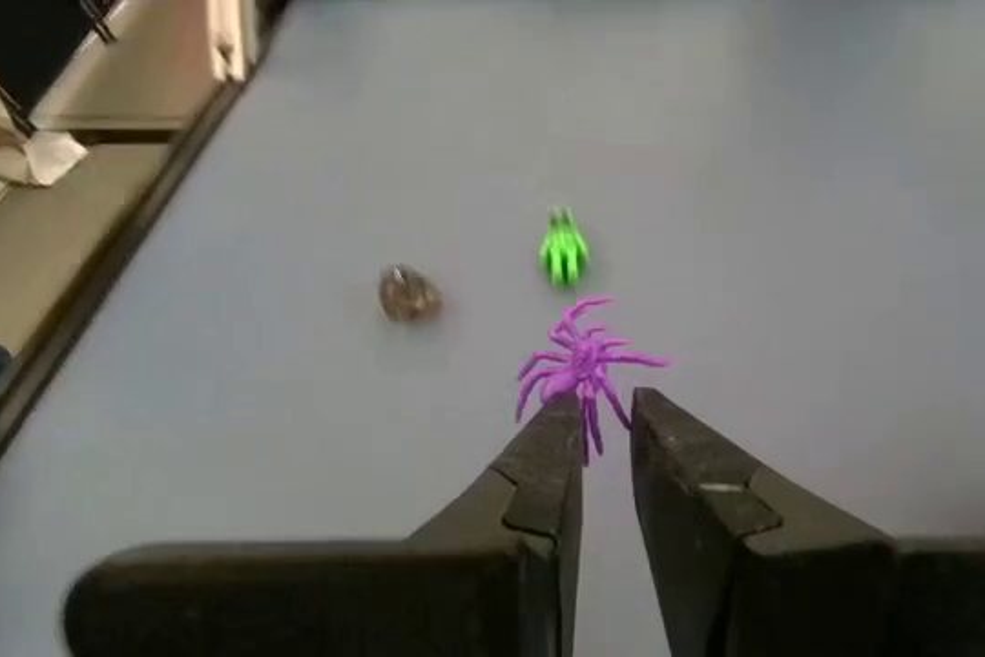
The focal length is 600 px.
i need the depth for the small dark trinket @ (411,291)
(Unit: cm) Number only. 23.4
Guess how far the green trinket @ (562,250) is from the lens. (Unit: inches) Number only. 9.5
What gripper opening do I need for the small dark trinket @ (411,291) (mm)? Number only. 24
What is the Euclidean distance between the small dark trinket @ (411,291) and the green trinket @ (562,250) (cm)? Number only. 6.3
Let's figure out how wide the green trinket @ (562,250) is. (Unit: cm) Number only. 2.0
